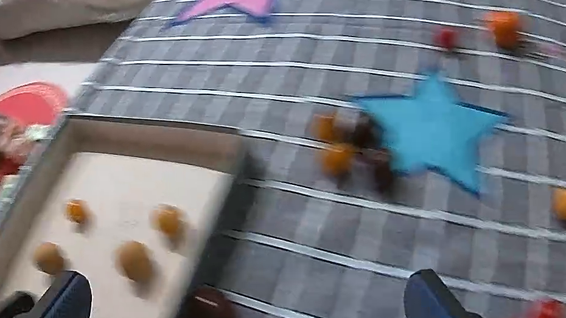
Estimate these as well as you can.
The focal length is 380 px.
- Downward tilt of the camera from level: 53°
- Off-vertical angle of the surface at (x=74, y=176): 89°
